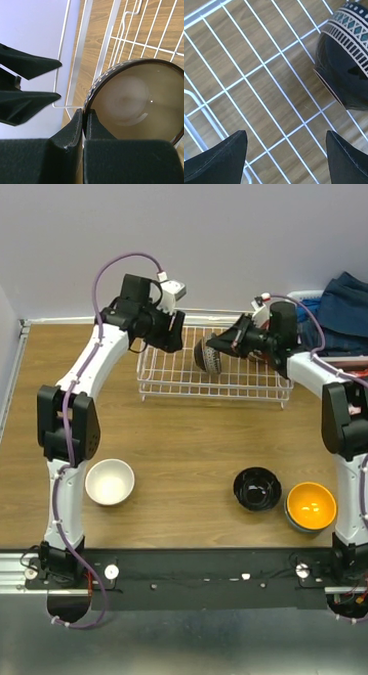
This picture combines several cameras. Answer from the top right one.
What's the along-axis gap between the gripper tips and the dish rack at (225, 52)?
About 0.17 m along the axis.
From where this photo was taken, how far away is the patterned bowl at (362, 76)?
0.17 m.
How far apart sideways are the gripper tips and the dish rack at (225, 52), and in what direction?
0.09 m left or so.
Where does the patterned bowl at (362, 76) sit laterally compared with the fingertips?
Should be 0.06 m right.
